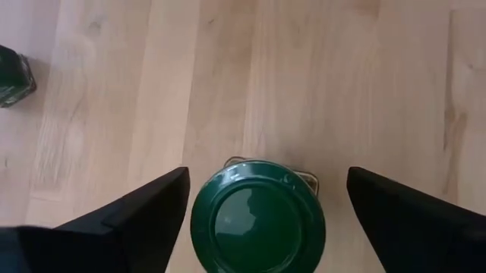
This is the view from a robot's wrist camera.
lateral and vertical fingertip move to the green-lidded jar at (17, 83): 20.8 cm left / 2.9 cm up.
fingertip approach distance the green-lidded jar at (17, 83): 11.9 cm.
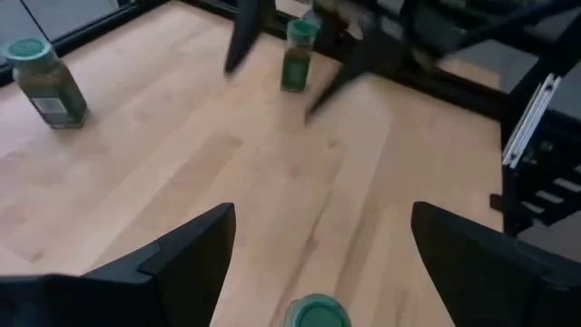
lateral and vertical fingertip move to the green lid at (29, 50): 30.4 cm left / 6.6 cm up.
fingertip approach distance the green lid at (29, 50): 25.1 cm.
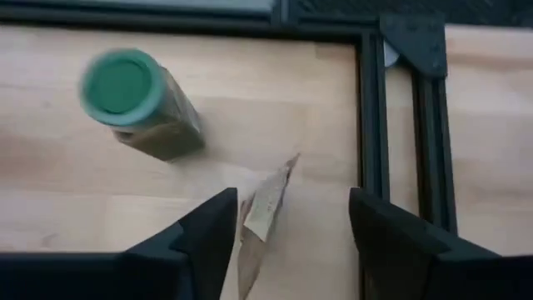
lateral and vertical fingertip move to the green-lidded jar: 8.0 cm left / 3.2 cm up.
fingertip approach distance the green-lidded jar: 4.5 cm.
